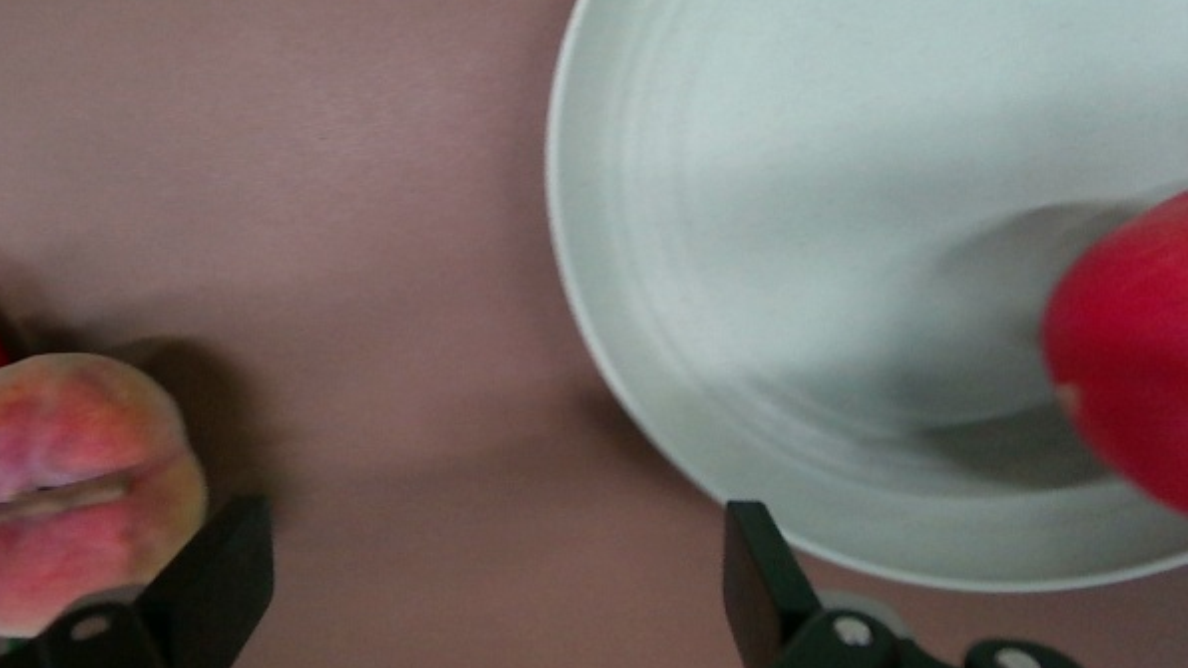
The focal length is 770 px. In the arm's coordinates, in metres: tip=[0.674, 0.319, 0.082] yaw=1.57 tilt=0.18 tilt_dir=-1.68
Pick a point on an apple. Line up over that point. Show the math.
Apple: at (1135, 341)
Going straight down, the gripper lands at: (564, 399)
Offset right in the image ≈ 0.136 m
Offset up in the image ≈ 0.034 m
Image right, in the arm's axes = (cos(yaw), sin(yaw)) = (cos(1.57), sin(1.57)) = (0.001, 1.000)
Image up, in the arm's axes = (-sin(yaw), cos(yaw)) = (-1.000, 0.001)
Move = offset right * image right + offset up * image up = 0.136 * (0.001, 1.000) + 0.034 * (-1.000, 0.001) = (-0.034, 0.136) m
Target = tip + move = (0.674, 0.319) + (-0.034, 0.136) = (0.640, 0.455) m
Distance to move = sqrt((-0.034)^2 + 0.136^2) = 0.140 m
Already lined up (within 0.02 m)? 0.140 >= 0.02, so no
